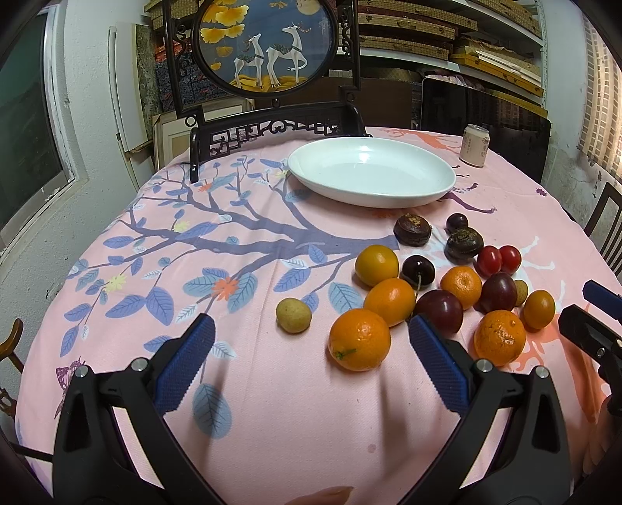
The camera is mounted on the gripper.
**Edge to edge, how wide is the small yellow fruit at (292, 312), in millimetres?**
25mm.

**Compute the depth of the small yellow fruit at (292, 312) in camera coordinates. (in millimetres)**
163mm.

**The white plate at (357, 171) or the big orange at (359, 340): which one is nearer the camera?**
The big orange.

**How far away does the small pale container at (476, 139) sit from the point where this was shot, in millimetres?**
389mm.

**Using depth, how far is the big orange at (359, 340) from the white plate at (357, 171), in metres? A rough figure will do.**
0.30m.

